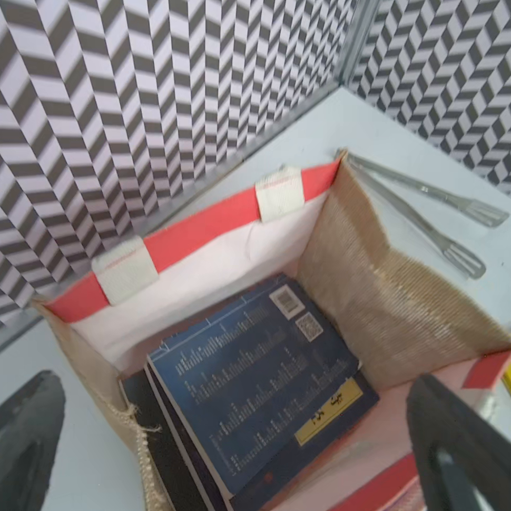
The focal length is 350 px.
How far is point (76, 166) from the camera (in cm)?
38.4
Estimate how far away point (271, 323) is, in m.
0.362
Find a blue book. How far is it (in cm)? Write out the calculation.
Position in the image: (256, 367)
Edge pixels: (191, 438), (341, 339)
Size in the image = sqrt((341 - 191)^2 + (438 - 339)^2) = 180 px
Real size: about 17.0 cm
Depth = focal length * real size / size in the image = 350 * 17.0 / 180 = 33.1 cm
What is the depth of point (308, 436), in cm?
30.7
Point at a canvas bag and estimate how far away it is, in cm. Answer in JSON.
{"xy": [302, 226], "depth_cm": 32.5}
